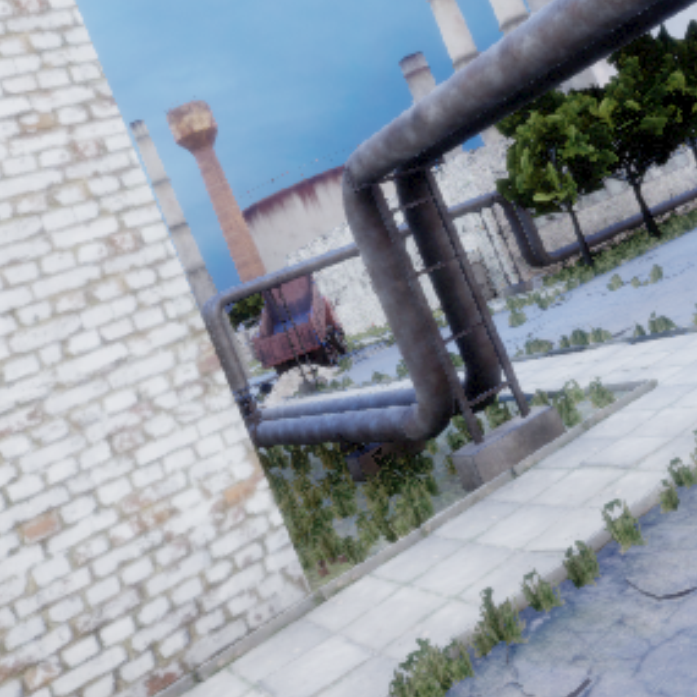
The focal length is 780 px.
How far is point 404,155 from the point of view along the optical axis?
10349 millimetres

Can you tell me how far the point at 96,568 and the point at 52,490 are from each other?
103 cm

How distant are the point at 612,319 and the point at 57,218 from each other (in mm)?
15800

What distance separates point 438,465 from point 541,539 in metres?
5.04

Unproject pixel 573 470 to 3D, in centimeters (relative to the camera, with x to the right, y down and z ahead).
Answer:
(312, 161, 1085)

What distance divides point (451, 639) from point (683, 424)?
17.0 feet

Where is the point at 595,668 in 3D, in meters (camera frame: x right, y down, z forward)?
(1.94, 2.44, 6.33)

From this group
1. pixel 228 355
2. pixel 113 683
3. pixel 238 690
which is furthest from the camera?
pixel 228 355

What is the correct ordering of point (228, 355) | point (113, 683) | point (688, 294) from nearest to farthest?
point (113, 683)
point (688, 294)
point (228, 355)

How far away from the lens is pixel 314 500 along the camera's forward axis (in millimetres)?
14842

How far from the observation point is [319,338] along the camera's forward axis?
1560 inches

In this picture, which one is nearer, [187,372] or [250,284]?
[187,372]

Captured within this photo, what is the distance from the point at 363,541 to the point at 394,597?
6.71 feet

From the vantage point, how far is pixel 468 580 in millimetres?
8918

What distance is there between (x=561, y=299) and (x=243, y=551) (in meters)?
21.8

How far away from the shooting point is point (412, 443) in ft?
51.0

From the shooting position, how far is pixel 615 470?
10173 mm

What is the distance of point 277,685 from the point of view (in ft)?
27.6

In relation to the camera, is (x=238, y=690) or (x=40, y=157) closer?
(x=238, y=690)

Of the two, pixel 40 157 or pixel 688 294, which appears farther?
pixel 688 294

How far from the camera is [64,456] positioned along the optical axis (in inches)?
375

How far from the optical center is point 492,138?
6503cm

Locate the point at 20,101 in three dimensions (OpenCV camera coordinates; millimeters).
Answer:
(-4035, -3107, 9652)
